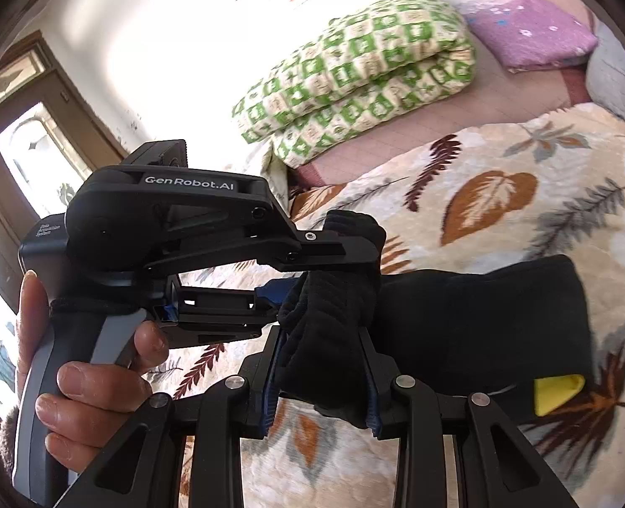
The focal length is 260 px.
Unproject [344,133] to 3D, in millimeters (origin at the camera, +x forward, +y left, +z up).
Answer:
(462, -62, 236)

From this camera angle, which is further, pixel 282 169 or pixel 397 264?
pixel 282 169

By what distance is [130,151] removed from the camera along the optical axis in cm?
104.5

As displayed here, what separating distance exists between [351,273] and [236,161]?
2.334 ft

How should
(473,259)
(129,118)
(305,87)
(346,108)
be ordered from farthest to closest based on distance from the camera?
(129,118) > (346,108) > (305,87) > (473,259)

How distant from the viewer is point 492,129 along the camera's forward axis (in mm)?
345

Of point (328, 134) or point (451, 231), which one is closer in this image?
point (451, 231)

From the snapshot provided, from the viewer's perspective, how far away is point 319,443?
18.3cm

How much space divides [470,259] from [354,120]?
333mm

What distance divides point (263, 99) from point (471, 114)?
15.59 inches

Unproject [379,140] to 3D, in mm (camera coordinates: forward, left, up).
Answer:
(491, -139, 239)

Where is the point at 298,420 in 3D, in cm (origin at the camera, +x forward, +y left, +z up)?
(21.5, 1.4, -16.2)

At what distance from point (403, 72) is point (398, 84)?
0.98 inches

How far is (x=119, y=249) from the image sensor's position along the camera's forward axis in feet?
0.25

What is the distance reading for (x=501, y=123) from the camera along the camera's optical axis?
1.144 ft

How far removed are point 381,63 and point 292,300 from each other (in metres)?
0.38

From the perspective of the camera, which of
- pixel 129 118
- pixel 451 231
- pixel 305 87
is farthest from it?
pixel 129 118

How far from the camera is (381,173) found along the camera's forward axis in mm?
502

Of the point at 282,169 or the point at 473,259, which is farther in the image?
the point at 282,169

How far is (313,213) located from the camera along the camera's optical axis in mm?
550

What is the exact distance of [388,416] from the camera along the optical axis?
0.06 meters

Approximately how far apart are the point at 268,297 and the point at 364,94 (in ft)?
1.38

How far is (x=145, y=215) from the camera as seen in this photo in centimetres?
7.1
